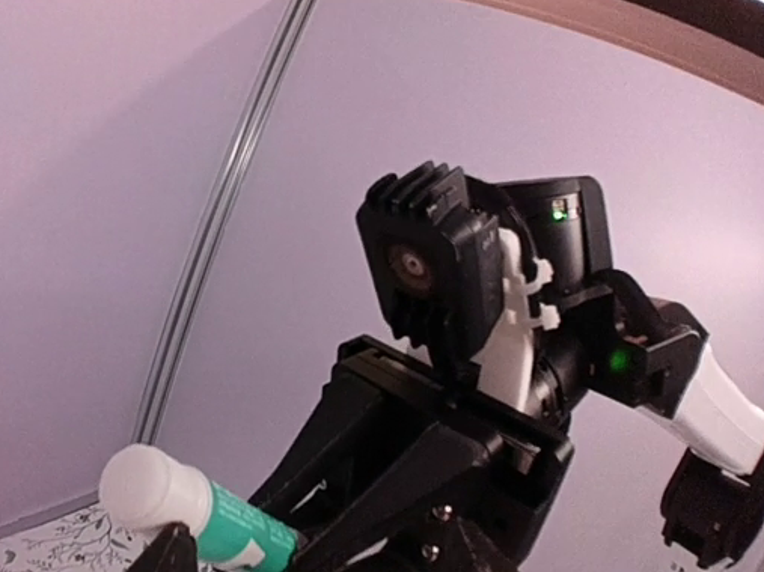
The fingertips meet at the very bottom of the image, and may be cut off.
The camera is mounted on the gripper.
> Which way should you move, and how far in each direction, so you point directly at the green-and-white glue stick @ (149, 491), in centimeters? A rough figure will do. Don't use digits.
Three centimetres to the left; one centimetre up.
> What's the camera depth reading for the green-and-white glue stick, in centimeters? A rough figure will do. Don't use digits.
Nine centimetres.
